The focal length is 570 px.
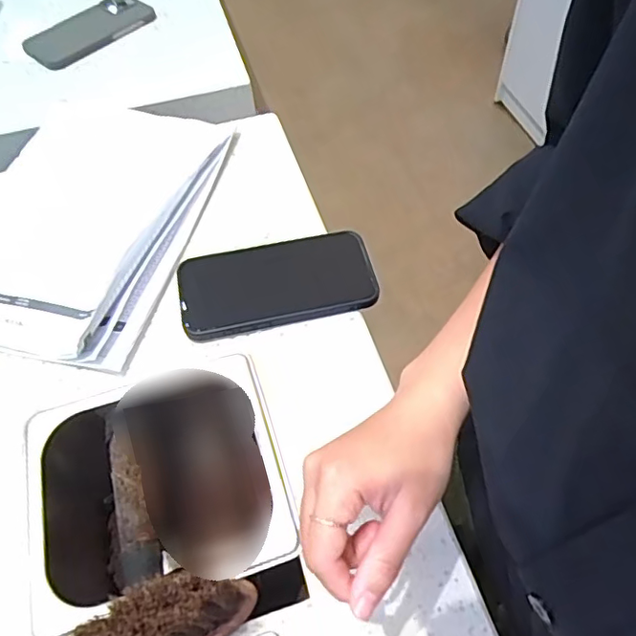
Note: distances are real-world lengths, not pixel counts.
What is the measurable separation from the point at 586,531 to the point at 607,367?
0.06m

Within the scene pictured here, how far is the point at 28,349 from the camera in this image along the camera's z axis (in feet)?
1.50

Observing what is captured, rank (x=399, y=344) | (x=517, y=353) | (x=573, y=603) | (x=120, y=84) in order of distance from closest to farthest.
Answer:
(x=573, y=603)
(x=517, y=353)
(x=120, y=84)
(x=399, y=344)

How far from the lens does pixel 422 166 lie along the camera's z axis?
4.923 feet

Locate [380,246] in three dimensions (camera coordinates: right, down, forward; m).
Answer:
(0.157, -0.182, 1.431)

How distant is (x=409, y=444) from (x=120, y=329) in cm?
27.7

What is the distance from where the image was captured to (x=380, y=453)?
0.28m

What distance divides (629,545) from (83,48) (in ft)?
2.45

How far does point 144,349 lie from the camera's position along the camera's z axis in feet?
1.50

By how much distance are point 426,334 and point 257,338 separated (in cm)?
87.2

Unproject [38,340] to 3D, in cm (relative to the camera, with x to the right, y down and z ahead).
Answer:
(-22.4, 1.8, 45.8)

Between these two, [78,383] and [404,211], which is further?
[404,211]

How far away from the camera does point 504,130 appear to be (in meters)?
1.55

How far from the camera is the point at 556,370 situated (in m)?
0.22

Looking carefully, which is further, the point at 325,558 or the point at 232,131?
the point at 232,131

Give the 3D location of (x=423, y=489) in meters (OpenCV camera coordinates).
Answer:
(0.052, 0.084, 0.280)

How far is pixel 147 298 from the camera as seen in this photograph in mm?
477

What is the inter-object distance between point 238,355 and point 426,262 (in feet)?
3.46

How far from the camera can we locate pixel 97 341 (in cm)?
45.5

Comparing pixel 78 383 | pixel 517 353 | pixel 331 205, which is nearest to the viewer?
pixel 517 353

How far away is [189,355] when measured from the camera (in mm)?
455

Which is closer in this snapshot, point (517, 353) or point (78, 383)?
point (517, 353)

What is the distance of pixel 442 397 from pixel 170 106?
18.99 inches
